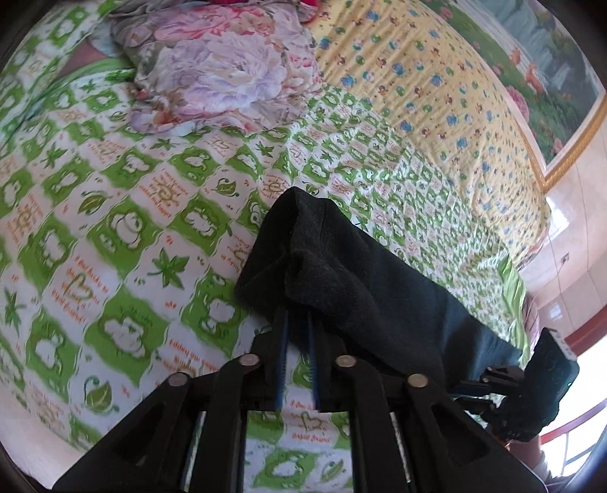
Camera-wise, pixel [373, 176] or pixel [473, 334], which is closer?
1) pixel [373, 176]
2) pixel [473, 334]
2)

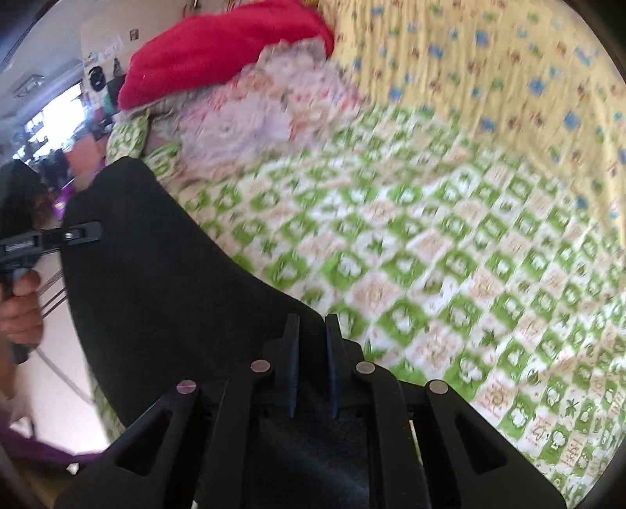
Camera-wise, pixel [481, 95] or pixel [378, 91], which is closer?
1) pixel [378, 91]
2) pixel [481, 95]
2)

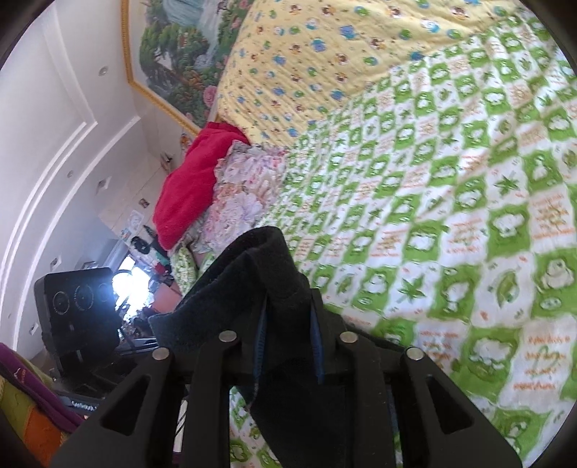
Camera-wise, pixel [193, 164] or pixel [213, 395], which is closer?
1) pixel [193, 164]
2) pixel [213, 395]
2)

